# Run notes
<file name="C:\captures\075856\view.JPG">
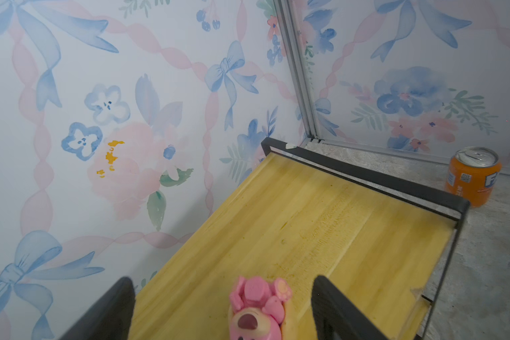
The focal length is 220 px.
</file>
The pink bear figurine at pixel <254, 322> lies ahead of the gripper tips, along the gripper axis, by 1.2 inches.
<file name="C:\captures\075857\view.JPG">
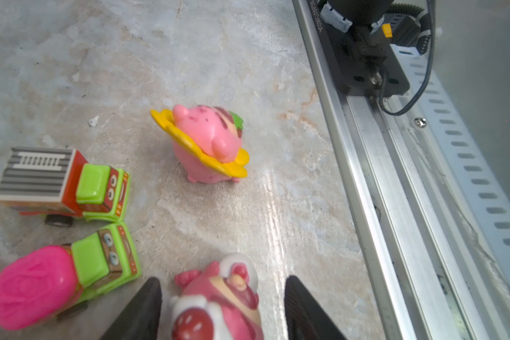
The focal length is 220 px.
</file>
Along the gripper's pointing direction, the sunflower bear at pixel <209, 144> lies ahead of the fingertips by 1.4 inches.
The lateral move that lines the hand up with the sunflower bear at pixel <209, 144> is 0.2 inches left.
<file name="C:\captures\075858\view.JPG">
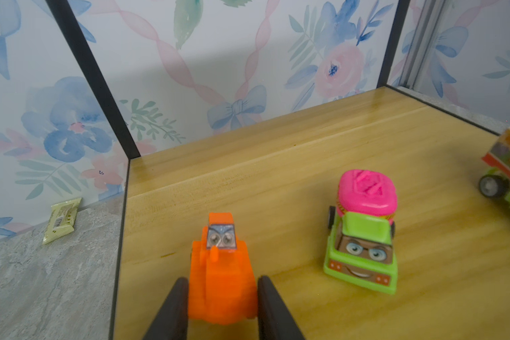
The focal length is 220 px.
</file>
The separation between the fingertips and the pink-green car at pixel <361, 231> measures 2.6 inches.
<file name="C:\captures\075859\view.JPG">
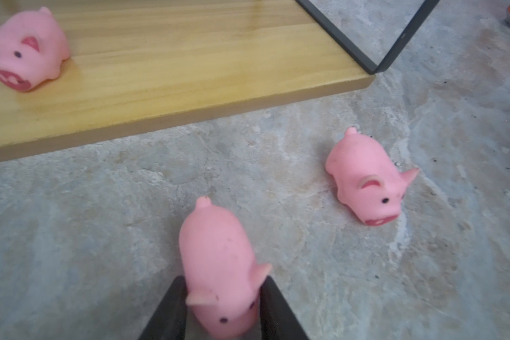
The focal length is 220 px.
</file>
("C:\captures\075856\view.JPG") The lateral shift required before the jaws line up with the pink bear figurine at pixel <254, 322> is 0.9 inches right.
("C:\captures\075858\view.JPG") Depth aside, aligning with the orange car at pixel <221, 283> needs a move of 0.0 inches right and 0.6 inches up.
